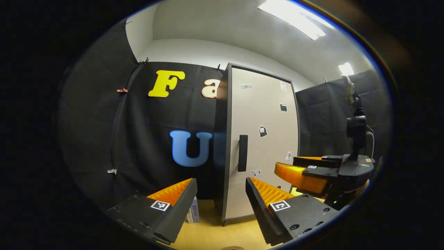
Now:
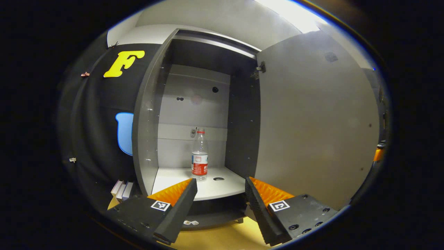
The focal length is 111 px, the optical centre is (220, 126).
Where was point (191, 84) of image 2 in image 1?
hidden
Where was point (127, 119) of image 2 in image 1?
[182, 137]
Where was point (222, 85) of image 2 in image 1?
hidden
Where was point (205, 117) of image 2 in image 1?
hidden
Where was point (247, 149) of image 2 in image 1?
hidden
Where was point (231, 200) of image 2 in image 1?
hidden
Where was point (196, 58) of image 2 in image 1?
hidden
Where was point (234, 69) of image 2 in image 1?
hidden
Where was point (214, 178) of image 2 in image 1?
hidden
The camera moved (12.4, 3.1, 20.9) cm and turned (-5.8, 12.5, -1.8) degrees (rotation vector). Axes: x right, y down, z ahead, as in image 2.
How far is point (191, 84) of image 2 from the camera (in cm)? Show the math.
In image 1: hidden, so can't triangulate
Depth by eye ≈ 52.9 cm
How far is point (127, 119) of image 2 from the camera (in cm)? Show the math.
In image 1: (182, 137)
Lens distortion: too large to triangulate
Depth by eye ≈ 51.0 cm
